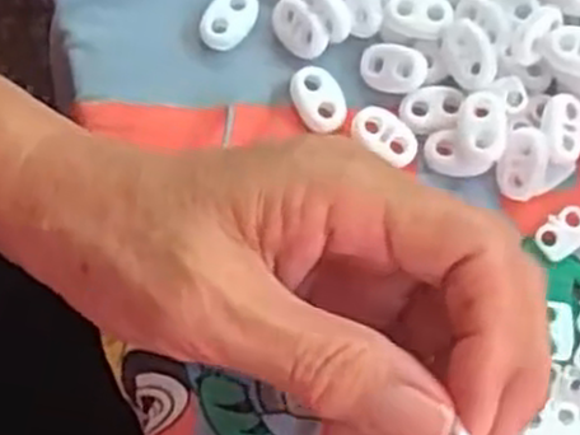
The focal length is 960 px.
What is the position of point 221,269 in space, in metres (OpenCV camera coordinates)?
(-0.016, 0.012, 0.221)

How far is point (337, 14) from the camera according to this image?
12.60 inches

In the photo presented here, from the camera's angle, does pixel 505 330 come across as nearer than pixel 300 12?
Yes

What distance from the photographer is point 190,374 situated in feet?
0.957

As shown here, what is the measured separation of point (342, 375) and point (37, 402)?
0.238m

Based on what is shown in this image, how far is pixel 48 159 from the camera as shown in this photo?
0.254 m

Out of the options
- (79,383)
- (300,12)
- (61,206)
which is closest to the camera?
(61,206)

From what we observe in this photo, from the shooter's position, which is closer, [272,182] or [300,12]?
[272,182]

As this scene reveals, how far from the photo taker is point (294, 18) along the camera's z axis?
321mm

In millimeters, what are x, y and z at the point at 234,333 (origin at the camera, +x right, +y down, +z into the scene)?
(-12, 26, 216)

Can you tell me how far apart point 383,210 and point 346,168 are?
0.043 feet

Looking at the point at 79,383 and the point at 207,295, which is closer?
the point at 207,295

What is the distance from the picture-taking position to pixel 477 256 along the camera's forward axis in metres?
0.213

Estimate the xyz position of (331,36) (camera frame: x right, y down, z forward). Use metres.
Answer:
(0.014, -0.059, 0.321)

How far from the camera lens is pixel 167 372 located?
0.292 meters

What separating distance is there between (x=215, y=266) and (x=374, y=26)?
0.132 m

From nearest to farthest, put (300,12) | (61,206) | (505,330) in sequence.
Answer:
(505,330), (61,206), (300,12)

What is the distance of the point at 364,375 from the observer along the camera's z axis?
0.216 metres

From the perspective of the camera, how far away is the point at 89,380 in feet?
1.366

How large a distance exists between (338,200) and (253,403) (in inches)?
3.68

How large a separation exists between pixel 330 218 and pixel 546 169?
110mm

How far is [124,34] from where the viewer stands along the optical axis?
32.8cm
